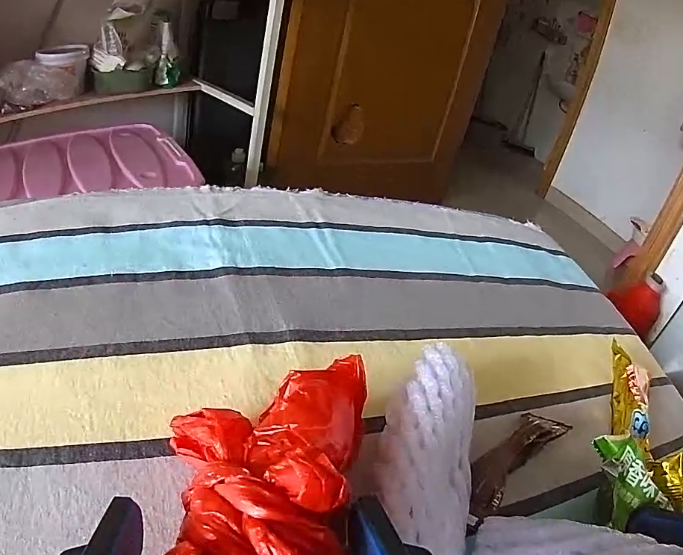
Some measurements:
Prompt: Is the red bag at (254,536) farther from the camera than the spot at (500,87), or is it the other way around?
Response: Between the spot at (500,87) and the red bag at (254,536), the one that lies farther from the camera is the spot at (500,87).

Prompt: The spot at (600,535) closer than the spot at (105,54)?
Response: Yes

Prompt: distance the red bag at (254,536) and the spot at (600,535)
(in millimetres)
Response: Between the red bag at (254,536) and the spot at (600,535), the distance is 114 mm.

Prompt: Which is the more faraway one, the spot at (190,5) or the spot at (29,65)?
Response: As for the spot at (190,5) and the spot at (29,65), the farther away is the spot at (190,5).

Prompt: Tell me if the spot at (21,146) is farther away than the spot at (442,414).
Response: Yes

Prompt: Find the distance between the spot at (442,414) and the spot at (500,87). (in millimetres)
Response: The 3D distance between the spot at (442,414) and the spot at (500,87) comes to 3495 mm.

